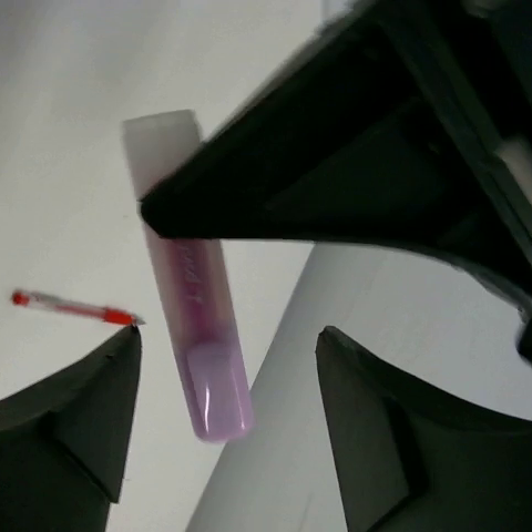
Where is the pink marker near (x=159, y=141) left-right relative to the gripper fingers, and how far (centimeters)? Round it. left: 2 centimeters
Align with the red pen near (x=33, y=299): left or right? left
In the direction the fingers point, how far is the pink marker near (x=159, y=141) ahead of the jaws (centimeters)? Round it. around 3 centimeters
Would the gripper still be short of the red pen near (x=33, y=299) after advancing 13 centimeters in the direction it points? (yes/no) no
